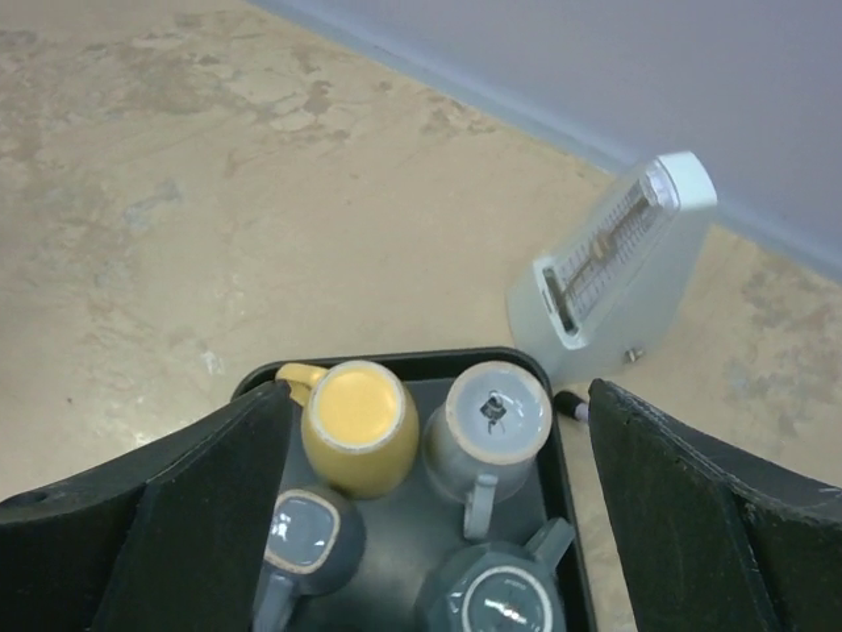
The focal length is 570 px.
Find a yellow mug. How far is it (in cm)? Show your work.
Position in the image: (361, 433)
Edge pixels: (302, 441), (412, 400)
Apparent size = √((412 − 302)² + (441 − 400)²) = 117 px
Actual size ≈ 7.1 cm
Distance from the camera = focal length × actual size ÷ apparent size = 570 × 7.1 ÷ 117 = 34.6 cm
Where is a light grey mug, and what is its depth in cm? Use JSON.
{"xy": [488, 427], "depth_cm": 35.2}
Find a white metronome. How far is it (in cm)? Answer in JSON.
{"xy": [594, 299], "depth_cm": 39.2}
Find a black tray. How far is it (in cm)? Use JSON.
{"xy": [415, 520], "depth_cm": 41.2}
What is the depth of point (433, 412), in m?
0.421
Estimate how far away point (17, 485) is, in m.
0.398
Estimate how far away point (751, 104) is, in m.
0.478
